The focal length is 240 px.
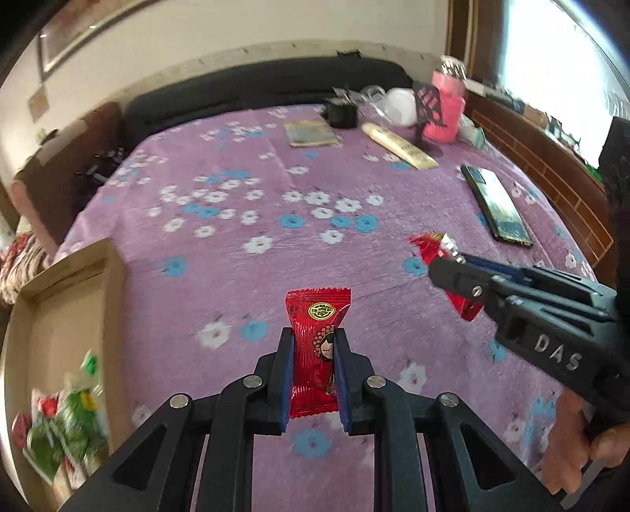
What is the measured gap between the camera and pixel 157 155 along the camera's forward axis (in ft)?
1.240

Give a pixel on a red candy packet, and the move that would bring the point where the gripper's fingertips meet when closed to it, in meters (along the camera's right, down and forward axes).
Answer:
(317, 347), offset (0.003, 0.001, -0.021)

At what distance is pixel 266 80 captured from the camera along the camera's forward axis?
1.002 metres

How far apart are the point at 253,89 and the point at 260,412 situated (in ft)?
4.755

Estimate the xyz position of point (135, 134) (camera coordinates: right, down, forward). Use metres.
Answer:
(-1.084, -0.849, 1.011)

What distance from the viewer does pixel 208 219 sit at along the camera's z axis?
0.247 metres

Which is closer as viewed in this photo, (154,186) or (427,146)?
(154,186)

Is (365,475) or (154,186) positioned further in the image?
(154,186)

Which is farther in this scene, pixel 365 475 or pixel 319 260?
pixel 319 260

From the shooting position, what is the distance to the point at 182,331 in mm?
170

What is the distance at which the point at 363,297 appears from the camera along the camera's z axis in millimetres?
188

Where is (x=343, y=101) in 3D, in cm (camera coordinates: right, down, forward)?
(6.0, -32.4, 37.3)

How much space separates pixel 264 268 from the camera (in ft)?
0.675

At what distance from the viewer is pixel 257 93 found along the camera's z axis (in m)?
1.041

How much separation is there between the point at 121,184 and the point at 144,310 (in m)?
0.308

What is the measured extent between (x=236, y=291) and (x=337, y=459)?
148mm

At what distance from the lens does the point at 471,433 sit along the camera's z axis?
49mm

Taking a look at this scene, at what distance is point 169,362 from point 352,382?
14.8cm
